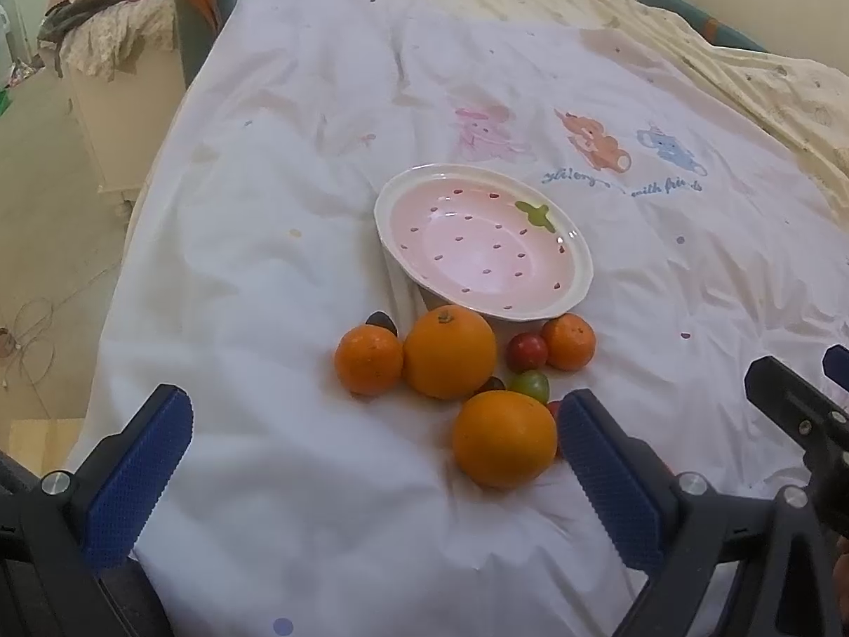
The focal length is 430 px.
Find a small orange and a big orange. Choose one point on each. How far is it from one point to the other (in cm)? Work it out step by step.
Small orange: pixel (368, 353), depth ≈ 25.4 cm
Big orange: pixel (450, 347), depth ≈ 25.7 cm
Gap across the image ≈ 4.9 cm
Depth gap = 25.7 − 25.4 = 0.3 cm
Total distance = √(gap across the image² + depth gap²) = √(4.9² + 0.3²) = 4.9 cm
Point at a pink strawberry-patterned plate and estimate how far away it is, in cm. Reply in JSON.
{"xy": [473, 236], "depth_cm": 39.8}
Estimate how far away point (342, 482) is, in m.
0.213
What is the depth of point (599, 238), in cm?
40.2
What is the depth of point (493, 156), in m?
0.494
